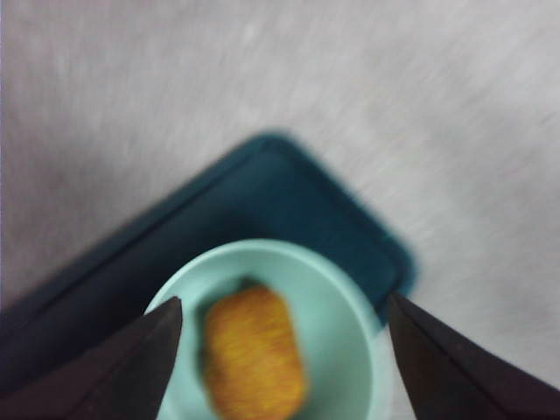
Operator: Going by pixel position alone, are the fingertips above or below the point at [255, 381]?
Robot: Above.
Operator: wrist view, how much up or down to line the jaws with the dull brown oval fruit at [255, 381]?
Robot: 8.3 centimetres down.
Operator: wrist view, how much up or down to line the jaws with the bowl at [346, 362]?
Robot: 8.3 centimetres down.
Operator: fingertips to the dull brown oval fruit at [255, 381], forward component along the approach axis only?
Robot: Approx. 5.6 centimetres.
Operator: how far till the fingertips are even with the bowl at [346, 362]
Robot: Approx. 7.0 centimetres.
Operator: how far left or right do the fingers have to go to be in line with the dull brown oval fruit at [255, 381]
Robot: 1.7 centimetres to the left.
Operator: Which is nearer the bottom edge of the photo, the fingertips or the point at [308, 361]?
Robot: The point at [308, 361].
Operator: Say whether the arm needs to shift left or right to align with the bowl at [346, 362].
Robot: Right.
